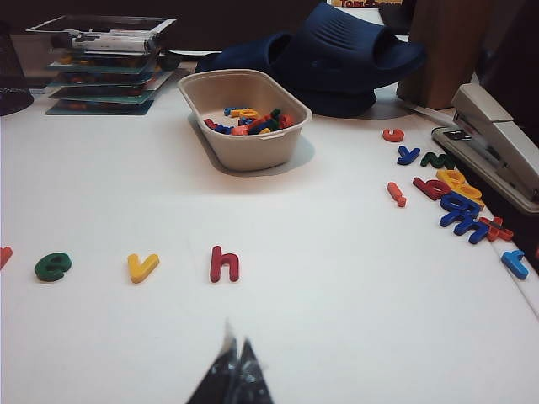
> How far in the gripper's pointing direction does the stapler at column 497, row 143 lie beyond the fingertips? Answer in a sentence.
Along where the gripper points, the separation between its tips and the stapler at column 497, row 143 is 27.7 centimeters.
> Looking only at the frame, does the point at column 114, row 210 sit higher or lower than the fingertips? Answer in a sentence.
In the frame, the point at column 114, row 210 appears higher than the fingertips.
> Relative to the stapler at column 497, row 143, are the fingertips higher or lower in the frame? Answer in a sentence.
The fingertips are lower in the frame.
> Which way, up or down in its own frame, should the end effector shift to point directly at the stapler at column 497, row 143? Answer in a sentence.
For pointing at the stapler at column 497, row 143, the required vertical shift in the gripper's frame is down.
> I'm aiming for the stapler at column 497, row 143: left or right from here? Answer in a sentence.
Measured against the claw, the stapler at column 497, row 143 lies right.
